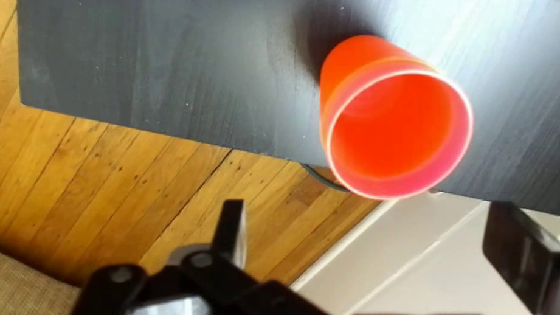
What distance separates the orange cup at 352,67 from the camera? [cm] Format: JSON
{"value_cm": 24.3}
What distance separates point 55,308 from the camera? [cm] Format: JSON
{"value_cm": 87.4}
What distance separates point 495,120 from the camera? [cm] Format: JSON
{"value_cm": 35.0}
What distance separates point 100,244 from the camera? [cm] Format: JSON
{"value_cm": 96.3}
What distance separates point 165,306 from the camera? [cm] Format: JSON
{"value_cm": 10.9}
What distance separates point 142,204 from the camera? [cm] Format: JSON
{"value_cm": 91.5}
